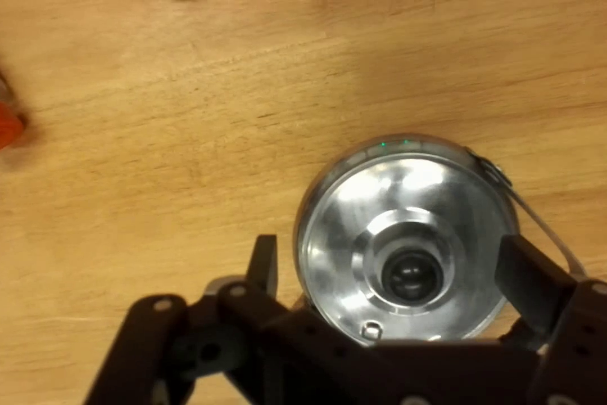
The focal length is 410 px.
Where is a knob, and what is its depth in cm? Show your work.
Position in the image: (411, 275)
Opposite edges: (382, 276), (442, 276)
Size in the image = 442 - 382 = 60 px
True size ≈ 2.4 cm
Distance = focal length × true size / size in the image = 410 × 2.4 / 60 = 16.4 cm
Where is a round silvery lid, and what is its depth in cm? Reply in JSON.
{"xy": [343, 225], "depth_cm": 17.9}
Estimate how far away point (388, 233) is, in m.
0.174
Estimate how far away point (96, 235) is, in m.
0.287
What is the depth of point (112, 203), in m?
0.282
